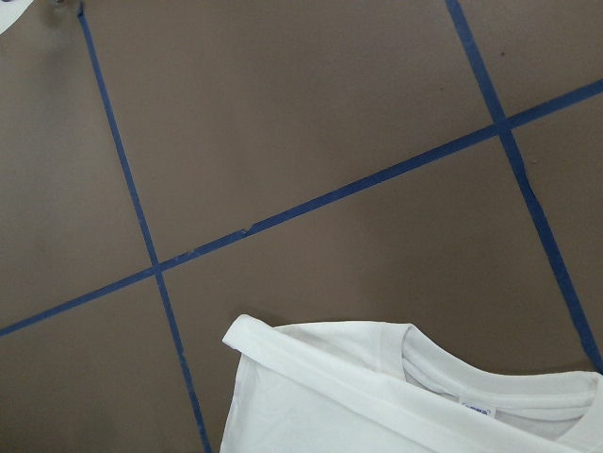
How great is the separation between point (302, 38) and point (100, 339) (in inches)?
16.68

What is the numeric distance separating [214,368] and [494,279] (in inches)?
11.78

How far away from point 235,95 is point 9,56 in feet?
1.242

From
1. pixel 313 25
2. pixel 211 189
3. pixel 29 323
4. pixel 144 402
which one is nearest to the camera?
pixel 313 25

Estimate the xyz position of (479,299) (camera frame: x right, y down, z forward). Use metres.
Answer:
(0.151, 0.064, 0.374)

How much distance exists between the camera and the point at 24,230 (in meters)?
0.592

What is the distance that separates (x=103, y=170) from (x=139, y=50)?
0.151m

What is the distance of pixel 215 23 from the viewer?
476 mm

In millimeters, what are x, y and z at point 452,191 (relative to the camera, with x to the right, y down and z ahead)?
(132, -30, 382)

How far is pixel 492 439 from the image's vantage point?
0.365m

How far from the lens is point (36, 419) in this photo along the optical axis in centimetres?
58.2

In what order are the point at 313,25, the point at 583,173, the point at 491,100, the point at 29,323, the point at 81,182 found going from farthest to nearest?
the point at 29,323, the point at 81,182, the point at 313,25, the point at 491,100, the point at 583,173

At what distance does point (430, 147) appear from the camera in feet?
1.279

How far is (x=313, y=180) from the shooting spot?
43.1 cm

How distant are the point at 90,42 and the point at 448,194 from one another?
47.3 cm

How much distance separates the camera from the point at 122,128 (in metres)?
0.525

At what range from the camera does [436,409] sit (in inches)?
15.08

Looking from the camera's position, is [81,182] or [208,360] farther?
[81,182]

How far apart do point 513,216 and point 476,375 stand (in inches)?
5.44

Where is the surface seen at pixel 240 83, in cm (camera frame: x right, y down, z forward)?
(-6.6, -15.1, 46.4)

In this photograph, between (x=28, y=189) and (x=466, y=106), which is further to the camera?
(x=28, y=189)

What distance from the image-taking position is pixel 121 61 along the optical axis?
528 mm
